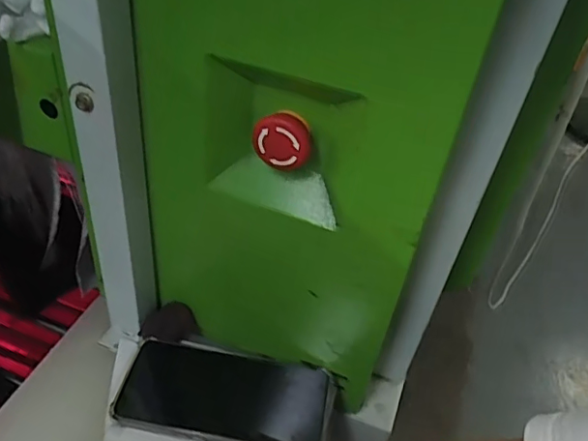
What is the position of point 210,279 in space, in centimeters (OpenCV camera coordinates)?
(-6.7, 4.7, 44.5)

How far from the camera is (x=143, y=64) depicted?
33.9cm

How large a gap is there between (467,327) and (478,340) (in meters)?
0.06

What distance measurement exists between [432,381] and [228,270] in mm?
1083

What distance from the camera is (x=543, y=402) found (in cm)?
136.2

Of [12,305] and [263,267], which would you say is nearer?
[263,267]

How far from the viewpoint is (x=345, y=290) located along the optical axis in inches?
15.84

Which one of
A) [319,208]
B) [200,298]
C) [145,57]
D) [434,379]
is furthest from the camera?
[434,379]

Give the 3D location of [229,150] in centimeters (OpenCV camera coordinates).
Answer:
(-4.3, -4.7, 36.7)

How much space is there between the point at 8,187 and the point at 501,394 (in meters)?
1.27

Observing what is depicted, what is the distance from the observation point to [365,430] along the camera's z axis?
483 mm

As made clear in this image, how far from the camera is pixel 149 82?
345 millimetres

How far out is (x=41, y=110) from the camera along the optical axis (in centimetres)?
39.6

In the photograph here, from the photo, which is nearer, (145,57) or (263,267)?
(145,57)

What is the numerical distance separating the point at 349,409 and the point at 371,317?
0.12 m

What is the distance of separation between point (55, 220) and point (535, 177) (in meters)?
0.45

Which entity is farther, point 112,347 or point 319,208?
point 112,347

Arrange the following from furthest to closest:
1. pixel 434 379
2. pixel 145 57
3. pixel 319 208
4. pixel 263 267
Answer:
pixel 434 379 → pixel 263 267 → pixel 319 208 → pixel 145 57

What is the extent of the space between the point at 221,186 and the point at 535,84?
0.21 meters

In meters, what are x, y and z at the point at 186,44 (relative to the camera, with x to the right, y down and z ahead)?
(-0.063, -0.103, 0.323)

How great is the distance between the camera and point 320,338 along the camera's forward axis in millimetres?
440

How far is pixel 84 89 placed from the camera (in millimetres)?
331

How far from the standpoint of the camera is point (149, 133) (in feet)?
1.22
